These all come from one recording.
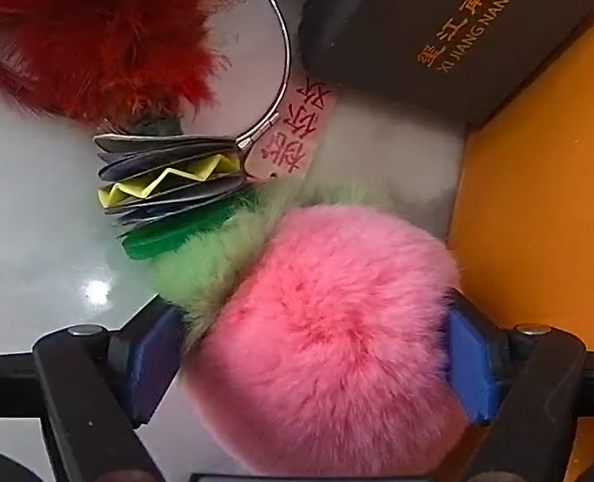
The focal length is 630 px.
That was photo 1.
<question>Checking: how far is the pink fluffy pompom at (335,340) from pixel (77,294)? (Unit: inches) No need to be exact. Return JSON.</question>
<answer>{"result_in": 3}</answer>
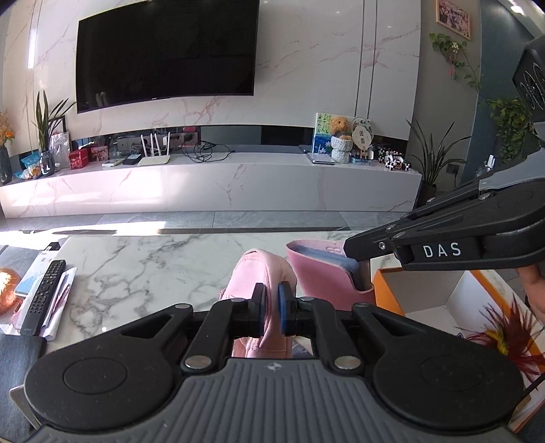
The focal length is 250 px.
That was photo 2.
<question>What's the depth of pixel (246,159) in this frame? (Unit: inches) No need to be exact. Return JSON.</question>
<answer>{"result_in": 58}</answer>
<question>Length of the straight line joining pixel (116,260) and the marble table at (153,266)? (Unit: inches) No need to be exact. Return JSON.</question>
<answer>{"result_in": 4}</answer>
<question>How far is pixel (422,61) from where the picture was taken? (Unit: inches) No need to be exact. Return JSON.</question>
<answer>{"result_in": 54}</answer>
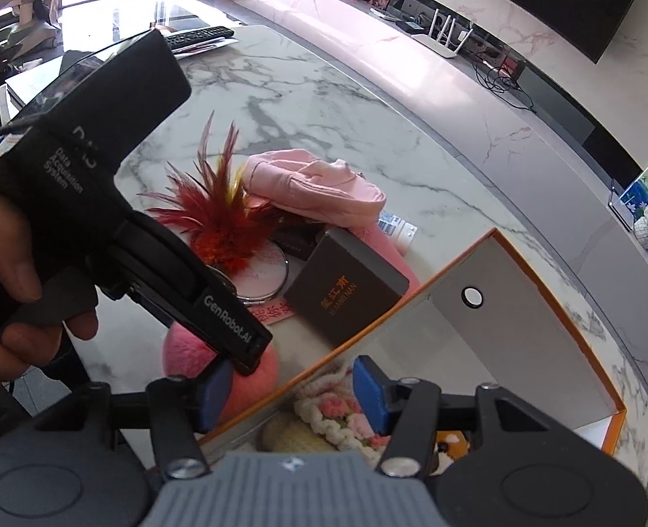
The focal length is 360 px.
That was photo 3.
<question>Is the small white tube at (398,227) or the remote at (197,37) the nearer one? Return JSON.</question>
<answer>{"result": "small white tube"}</answer>
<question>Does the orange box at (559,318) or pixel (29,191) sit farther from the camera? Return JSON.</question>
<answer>{"result": "orange box at (559,318)"}</answer>
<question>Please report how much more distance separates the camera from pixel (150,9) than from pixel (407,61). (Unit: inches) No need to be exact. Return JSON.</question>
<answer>{"result_in": 9}</answer>
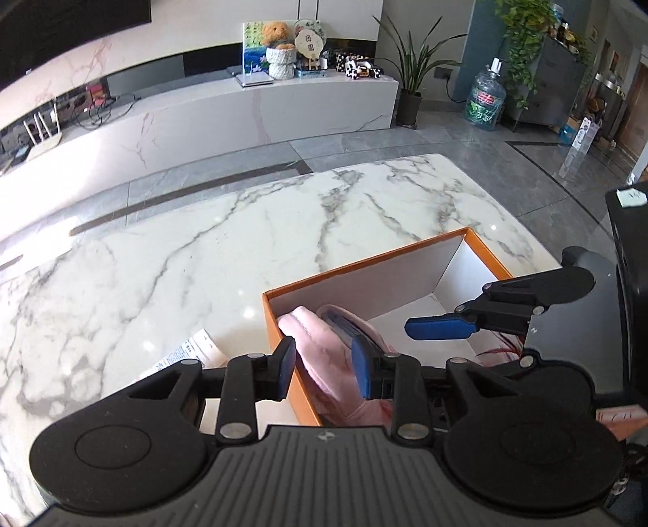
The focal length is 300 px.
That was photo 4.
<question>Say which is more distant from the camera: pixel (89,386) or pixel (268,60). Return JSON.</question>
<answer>{"result": "pixel (268,60)"}</answer>
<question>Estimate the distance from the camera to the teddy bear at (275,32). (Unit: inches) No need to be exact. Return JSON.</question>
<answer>{"result_in": 41}</answer>
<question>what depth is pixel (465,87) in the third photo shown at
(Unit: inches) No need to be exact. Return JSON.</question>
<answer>{"result_in": 50}</answer>
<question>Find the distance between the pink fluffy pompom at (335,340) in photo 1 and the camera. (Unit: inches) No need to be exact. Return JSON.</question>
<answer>{"result_in": 5}</answer>
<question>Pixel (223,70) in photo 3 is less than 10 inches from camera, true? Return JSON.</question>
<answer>{"result": false}</answer>
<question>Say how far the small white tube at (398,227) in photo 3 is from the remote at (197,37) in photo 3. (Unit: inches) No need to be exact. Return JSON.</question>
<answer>{"result_in": 20}</answer>
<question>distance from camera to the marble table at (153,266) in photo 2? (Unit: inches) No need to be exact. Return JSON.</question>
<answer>{"result_in": 19}</answer>
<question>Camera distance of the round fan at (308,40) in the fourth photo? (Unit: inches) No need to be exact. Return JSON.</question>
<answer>{"result_in": 45}</answer>
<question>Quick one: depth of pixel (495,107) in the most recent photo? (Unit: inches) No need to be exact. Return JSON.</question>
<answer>{"result_in": 67}</answer>
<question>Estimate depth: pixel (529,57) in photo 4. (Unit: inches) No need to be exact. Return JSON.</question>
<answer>{"result_in": 57}</answer>
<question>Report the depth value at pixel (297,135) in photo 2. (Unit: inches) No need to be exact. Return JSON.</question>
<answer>{"result_in": 65}</answer>
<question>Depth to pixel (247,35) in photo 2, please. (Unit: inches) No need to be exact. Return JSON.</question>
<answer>{"result_in": 45}</answer>
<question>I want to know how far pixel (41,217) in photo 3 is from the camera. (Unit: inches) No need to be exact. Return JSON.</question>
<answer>{"result_in": 4}</answer>
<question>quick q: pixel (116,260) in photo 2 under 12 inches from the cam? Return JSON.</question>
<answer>{"result": false}</answer>
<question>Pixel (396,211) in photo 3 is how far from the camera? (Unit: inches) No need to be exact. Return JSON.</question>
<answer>{"result_in": 17}</answer>
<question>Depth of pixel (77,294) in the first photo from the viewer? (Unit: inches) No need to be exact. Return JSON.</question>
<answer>{"result_in": 7}</answer>
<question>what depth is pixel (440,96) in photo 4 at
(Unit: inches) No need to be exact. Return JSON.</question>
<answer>{"result_in": 73}</answer>
